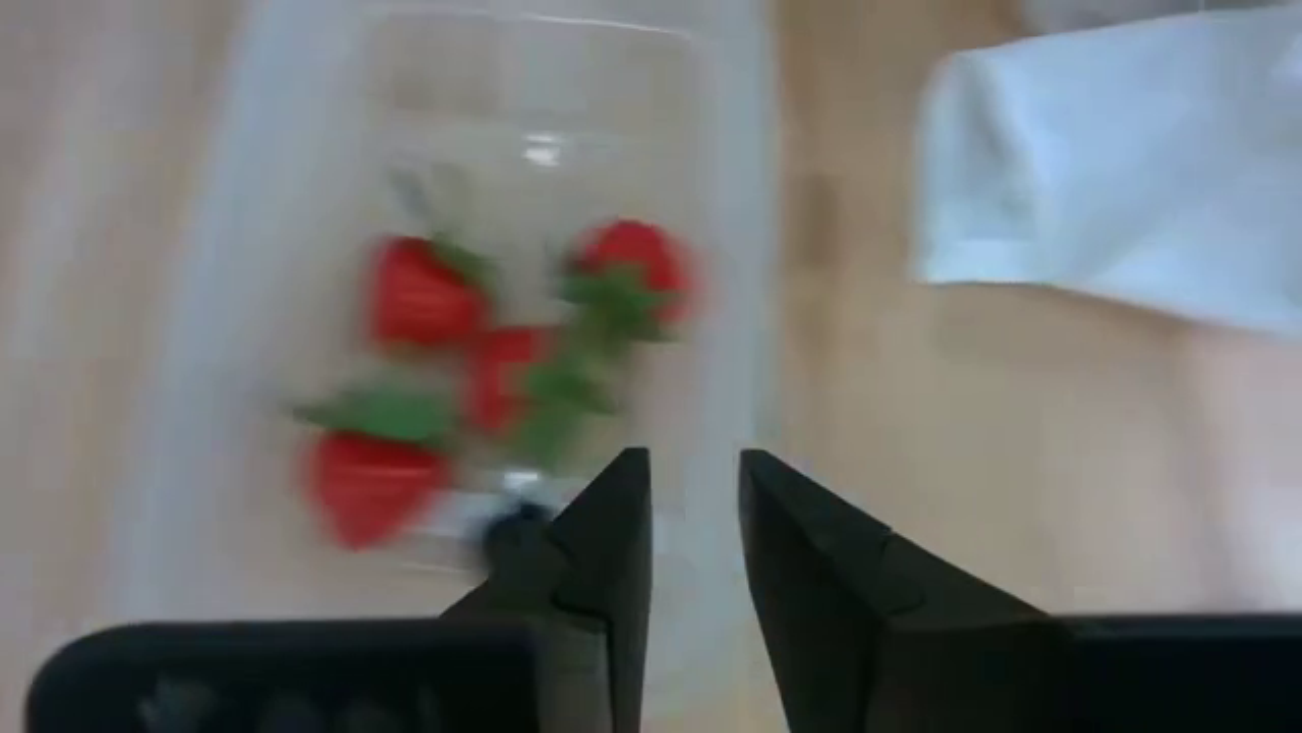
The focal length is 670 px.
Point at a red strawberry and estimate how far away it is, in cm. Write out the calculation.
Location: (432, 308)
Edge pixels: (373, 292), (485, 292)
Apparent size = 485 - 373 = 112 px
True size ≈ 2.7 cm
Distance from the camera = focal length · true size / apparent size = 670 · 2.7 / 112 = 16.2 cm
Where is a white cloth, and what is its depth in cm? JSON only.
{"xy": [1109, 139], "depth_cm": 18.7}
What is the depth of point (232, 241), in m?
0.20
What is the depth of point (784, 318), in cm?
19.4
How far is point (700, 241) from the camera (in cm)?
19.9
